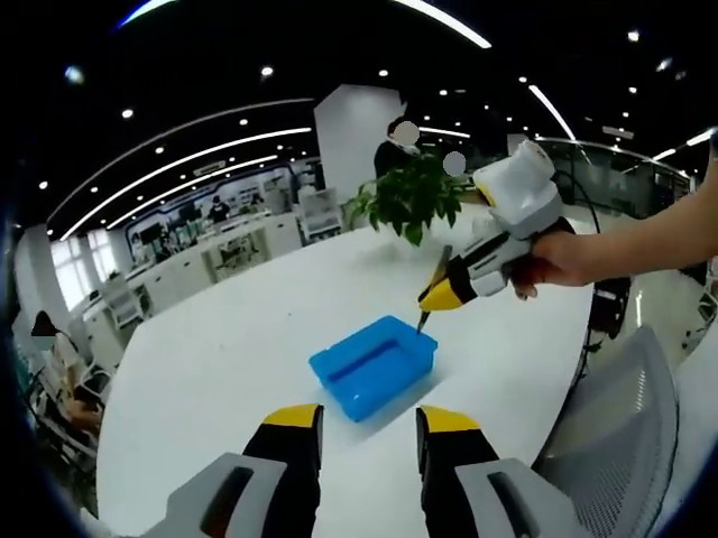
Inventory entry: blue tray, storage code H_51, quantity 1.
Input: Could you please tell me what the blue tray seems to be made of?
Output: It seems to be made of plastic.
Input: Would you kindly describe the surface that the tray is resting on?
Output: It is resting on a smooth white tabletop.
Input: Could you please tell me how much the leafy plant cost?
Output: Sorry, I can't tell its price.
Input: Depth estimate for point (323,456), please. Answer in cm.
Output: About 25.1 centimetres.
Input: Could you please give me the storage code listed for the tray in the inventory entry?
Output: The storage code listed is H_51.
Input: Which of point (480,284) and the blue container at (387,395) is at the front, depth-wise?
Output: Point (480,284).
